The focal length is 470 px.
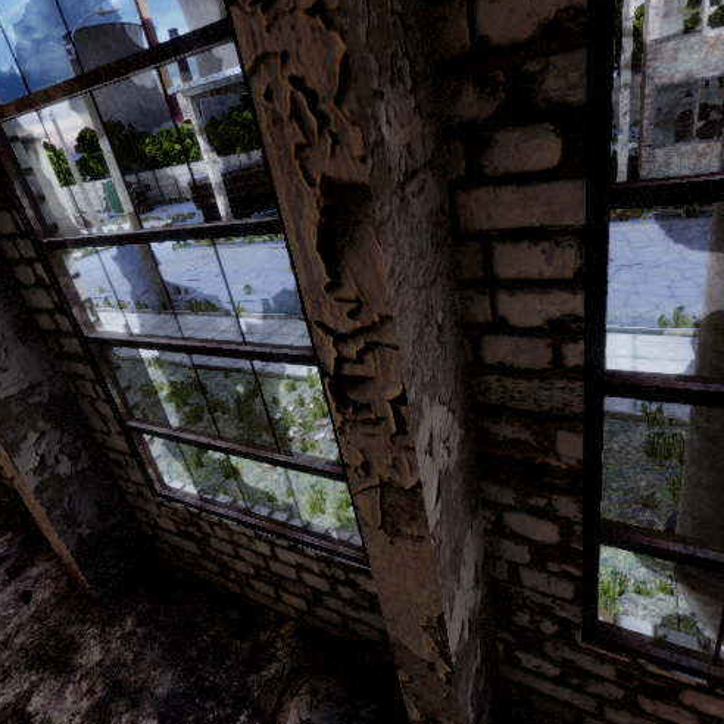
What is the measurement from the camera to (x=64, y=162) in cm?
6091

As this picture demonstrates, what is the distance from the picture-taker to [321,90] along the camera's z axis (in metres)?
1.46

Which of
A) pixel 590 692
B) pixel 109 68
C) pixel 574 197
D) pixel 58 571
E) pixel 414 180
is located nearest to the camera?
pixel 414 180

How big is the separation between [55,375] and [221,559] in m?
2.76

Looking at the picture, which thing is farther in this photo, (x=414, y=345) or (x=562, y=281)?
(x=562, y=281)

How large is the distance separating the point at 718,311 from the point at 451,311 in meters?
1.87

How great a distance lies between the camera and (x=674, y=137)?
73.8 ft

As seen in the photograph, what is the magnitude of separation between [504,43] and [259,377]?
404 inches

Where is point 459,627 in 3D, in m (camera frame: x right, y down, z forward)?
(0.57, 1.54, 2.94)

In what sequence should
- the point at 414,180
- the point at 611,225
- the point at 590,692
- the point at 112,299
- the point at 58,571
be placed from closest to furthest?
the point at 414,180
the point at 590,692
the point at 58,571
the point at 611,225
the point at 112,299

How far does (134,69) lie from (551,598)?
172 inches

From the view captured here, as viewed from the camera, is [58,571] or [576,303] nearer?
[576,303]

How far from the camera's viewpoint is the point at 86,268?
2741 centimetres

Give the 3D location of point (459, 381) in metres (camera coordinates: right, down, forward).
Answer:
(0.53, 0.10, 2.63)

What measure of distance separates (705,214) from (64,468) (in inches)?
756

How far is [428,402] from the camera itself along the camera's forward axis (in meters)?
2.21

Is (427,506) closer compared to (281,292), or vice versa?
(427,506)

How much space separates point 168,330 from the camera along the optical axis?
51.0ft

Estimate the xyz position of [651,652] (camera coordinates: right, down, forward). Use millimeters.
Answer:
(1867, 1862, 3292)

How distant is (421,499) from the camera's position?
7.39 feet

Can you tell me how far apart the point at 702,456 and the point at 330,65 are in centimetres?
368

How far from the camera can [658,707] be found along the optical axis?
3.47 metres

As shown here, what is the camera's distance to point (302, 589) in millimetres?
5004
